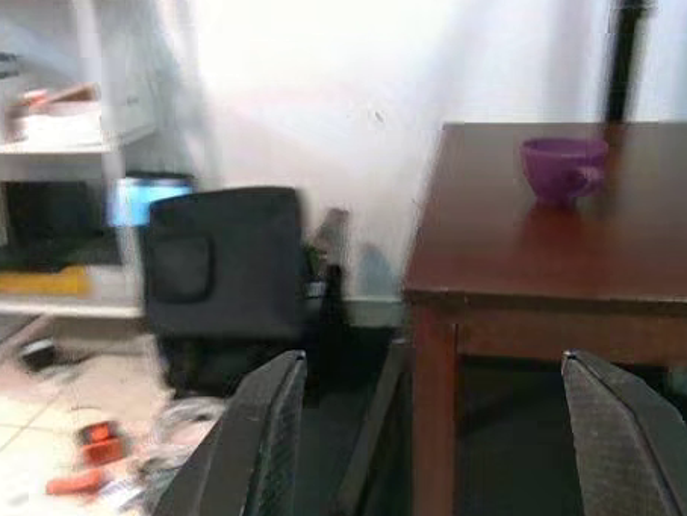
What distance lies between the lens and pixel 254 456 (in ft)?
0.26

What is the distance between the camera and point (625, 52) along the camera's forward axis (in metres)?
1.05

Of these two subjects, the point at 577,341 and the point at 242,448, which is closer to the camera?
the point at 242,448

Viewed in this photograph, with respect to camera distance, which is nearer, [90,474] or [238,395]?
[238,395]

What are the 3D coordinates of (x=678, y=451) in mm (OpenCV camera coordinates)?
(43, 25, 76)

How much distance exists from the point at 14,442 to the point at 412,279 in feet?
3.77

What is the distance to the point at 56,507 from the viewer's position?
111.9 cm

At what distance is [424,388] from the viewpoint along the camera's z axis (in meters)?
0.54

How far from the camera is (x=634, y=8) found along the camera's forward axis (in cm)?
100.9

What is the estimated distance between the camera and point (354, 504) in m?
0.91

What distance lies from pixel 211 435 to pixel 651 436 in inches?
2.36

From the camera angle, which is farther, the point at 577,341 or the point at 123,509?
the point at 123,509

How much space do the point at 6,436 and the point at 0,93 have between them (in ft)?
2.40

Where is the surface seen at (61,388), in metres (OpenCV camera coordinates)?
(-0.667, 0.310, 1.465)

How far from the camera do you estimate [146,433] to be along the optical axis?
1.29 metres

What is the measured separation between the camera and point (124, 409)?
1.37 m

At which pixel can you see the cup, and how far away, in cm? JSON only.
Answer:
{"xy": [560, 168], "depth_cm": 61.6}
